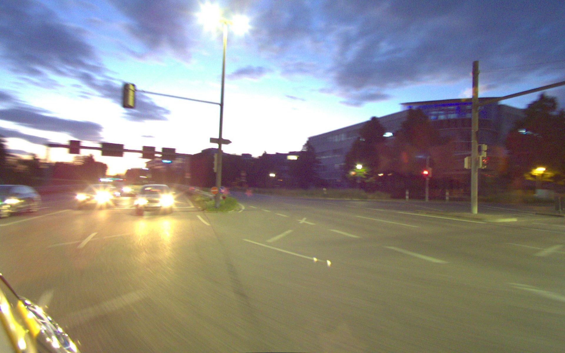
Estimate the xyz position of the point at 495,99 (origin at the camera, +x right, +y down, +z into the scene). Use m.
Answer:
(10.77, -3.67, 14.57)

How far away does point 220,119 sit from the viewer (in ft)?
57.3

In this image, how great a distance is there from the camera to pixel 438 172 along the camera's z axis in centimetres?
4231

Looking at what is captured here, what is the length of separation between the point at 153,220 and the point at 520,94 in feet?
57.6

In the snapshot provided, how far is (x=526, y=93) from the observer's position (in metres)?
13.4

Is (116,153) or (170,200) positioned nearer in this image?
(170,200)

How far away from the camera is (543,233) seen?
31.7 ft

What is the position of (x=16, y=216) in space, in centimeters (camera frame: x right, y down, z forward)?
(-1228, 189, 1375)

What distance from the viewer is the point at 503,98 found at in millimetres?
14227

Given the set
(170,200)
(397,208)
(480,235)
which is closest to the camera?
(480,235)

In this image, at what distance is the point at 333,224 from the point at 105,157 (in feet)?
165

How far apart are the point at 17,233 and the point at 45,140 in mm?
47548

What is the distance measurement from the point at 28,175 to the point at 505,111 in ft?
254

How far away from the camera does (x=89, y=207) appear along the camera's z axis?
1782 centimetres

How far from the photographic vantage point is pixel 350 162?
43.2 m

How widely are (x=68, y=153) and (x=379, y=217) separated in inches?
2055

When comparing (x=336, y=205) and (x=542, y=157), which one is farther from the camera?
(x=542, y=157)

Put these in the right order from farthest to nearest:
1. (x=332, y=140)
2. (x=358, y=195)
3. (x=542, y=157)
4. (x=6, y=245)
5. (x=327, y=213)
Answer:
(x=332, y=140) → (x=542, y=157) → (x=358, y=195) → (x=327, y=213) → (x=6, y=245)

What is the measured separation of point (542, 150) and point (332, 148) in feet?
144

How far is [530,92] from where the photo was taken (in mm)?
13425

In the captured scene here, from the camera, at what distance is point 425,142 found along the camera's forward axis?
38806 mm

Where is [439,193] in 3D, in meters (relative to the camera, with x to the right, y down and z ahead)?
(23.09, 2.50, 42.12)

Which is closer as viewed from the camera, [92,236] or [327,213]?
[92,236]
